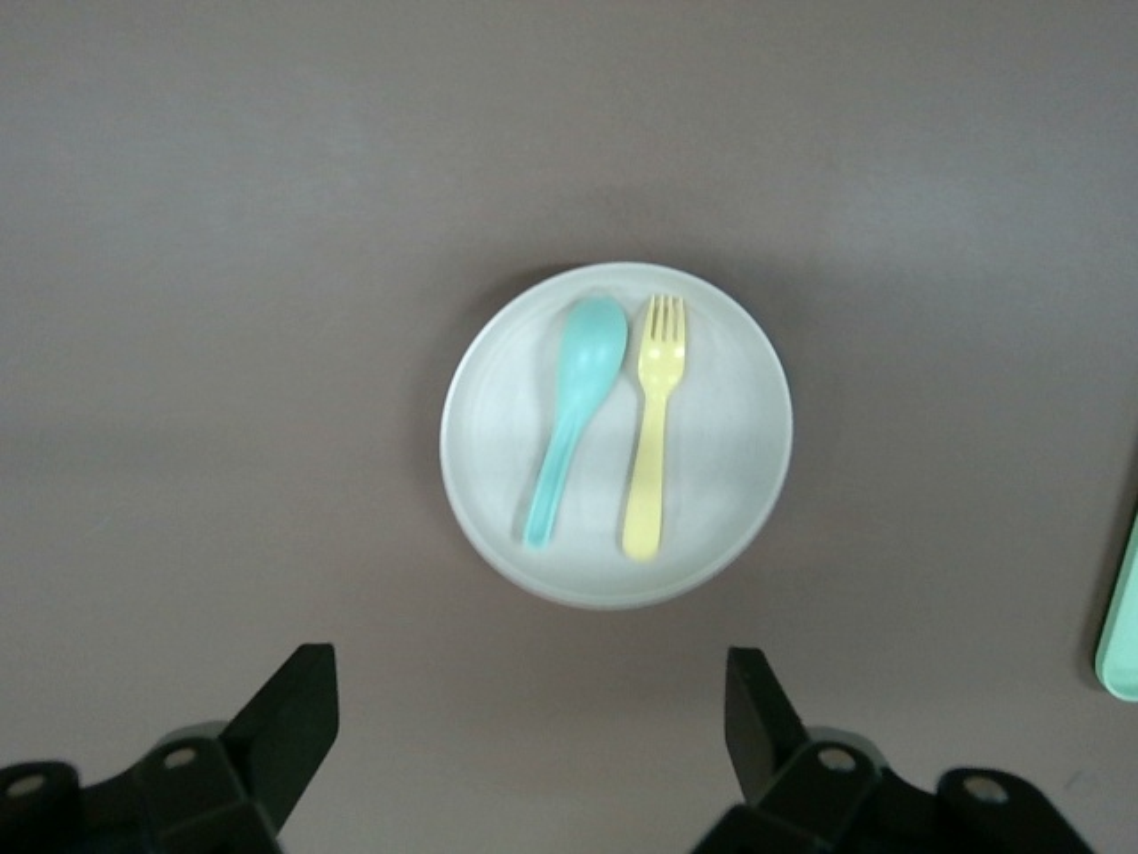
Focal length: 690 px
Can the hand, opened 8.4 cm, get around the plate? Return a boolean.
false
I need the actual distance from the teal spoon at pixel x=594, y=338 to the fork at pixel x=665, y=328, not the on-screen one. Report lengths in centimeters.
approximately 4.1 cm
